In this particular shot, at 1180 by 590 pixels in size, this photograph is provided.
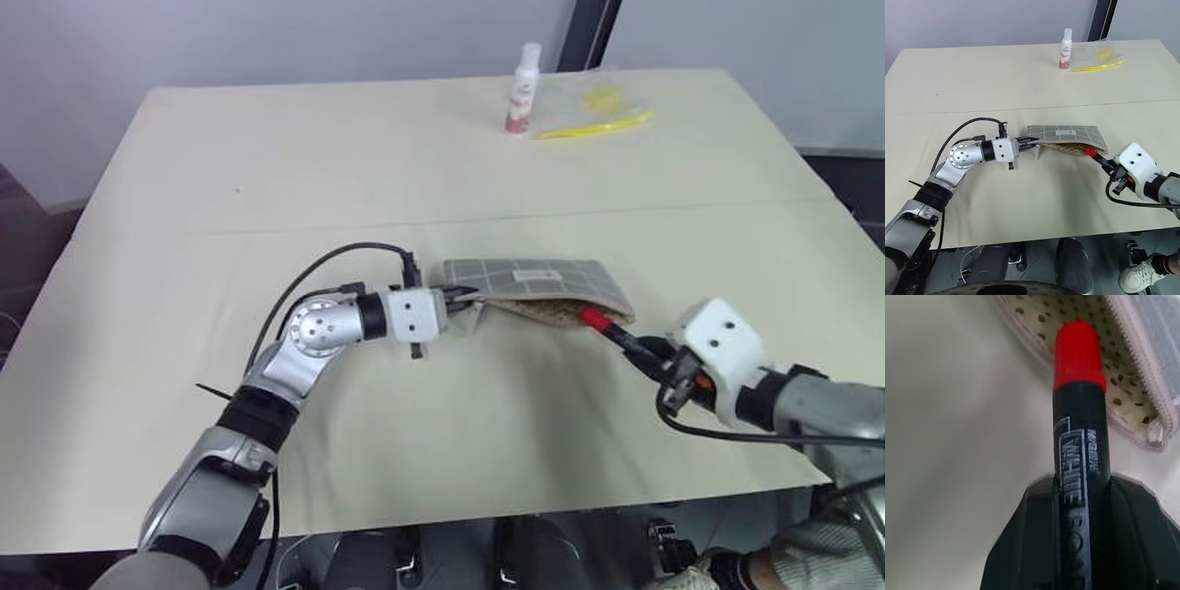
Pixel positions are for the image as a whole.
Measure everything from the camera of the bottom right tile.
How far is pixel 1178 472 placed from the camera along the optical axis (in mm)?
158

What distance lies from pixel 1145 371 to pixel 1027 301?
0.075m

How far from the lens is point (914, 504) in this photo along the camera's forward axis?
124 millimetres

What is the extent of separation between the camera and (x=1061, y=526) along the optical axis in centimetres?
7.6

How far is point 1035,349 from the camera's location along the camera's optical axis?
0.509 ft

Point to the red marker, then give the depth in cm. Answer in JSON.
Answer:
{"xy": [1079, 467], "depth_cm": 8.2}

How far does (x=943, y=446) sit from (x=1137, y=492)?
9.1 centimetres

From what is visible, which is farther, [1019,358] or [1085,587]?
[1019,358]

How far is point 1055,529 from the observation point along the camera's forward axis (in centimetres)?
6.4

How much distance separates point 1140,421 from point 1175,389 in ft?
0.071

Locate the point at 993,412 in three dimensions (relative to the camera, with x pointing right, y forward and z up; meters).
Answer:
(-0.018, 0.151, 0.014)

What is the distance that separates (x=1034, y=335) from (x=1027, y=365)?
0.016 meters

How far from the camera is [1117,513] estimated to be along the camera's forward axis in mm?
74

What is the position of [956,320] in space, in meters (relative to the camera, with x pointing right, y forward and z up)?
(-0.039, 0.166, 0.063)

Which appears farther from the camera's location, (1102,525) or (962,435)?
(962,435)

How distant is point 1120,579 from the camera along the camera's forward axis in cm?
6.8

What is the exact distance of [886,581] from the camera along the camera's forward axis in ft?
0.364
